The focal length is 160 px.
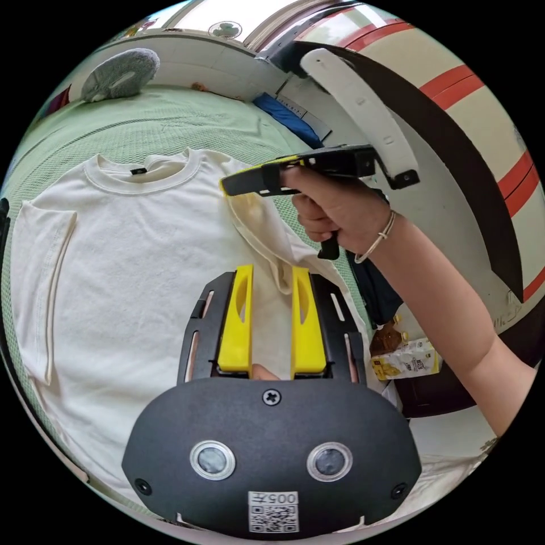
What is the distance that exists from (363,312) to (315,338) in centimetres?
32.6

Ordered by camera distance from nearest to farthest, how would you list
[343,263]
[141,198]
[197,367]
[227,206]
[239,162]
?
[197,367] → [141,198] → [227,206] → [239,162] → [343,263]

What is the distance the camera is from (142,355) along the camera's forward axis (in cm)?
10.8

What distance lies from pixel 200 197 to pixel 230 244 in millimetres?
91

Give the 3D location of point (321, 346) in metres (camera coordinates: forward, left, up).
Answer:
(0.071, -0.022, -0.035)

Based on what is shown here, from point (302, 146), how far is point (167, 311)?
3.310 feet

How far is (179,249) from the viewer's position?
166 mm

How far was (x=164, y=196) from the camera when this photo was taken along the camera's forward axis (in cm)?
17.5

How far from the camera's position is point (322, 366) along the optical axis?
2.48 inches

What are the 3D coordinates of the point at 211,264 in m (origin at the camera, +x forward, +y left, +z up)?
(0.183, 0.077, 0.013)

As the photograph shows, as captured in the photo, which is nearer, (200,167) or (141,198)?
(141,198)

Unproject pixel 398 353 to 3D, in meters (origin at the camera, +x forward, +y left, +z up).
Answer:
(0.953, -0.989, -0.631)

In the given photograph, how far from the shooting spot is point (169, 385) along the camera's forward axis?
0.366ft

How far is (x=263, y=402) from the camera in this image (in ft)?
0.146

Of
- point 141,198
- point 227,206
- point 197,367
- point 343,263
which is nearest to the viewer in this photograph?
point 197,367

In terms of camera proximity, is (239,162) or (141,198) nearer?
(141,198)

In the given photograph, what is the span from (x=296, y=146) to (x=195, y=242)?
0.791 m

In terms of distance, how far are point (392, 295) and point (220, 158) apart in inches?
21.26

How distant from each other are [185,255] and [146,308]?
0.075 metres

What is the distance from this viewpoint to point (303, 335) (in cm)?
7.6

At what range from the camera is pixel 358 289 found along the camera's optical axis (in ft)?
1.181

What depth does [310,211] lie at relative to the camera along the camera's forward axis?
0.149 meters

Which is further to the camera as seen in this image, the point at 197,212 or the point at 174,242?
the point at 197,212
